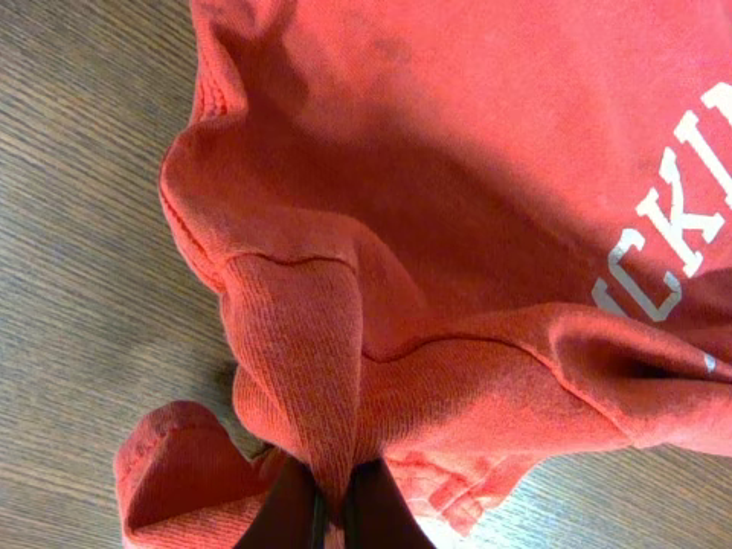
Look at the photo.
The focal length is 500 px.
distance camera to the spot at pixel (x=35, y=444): 15.7 cm.
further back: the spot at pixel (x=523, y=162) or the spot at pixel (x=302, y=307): The spot at pixel (x=523, y=162).
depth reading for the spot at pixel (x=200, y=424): 14.5 cm.
